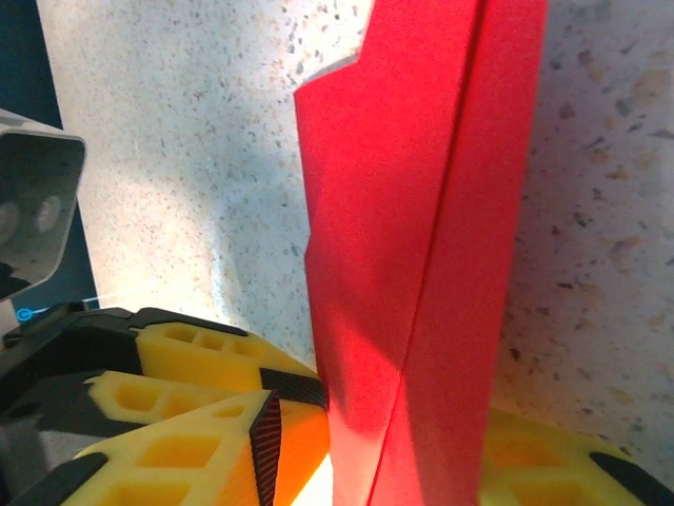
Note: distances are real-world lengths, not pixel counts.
The spot at pixel (207, 227) and the spot at pixel (13, 376) sit about 0.11 m from each other.
The distance from the camera to the spot at pixel (155, 114) is 0.23 m.
Going straight from the spot at pixel (565, 413) to the spot at pixel (155, 114) covers 0.24 m.
Of the spot at pixel (601, 449) and the spot at pixel (305, 455), nearest the camera position is the spot at pixel (601, 449).
The spot at pixel (207, 227) lies at roughly 0.20 m from the camera.
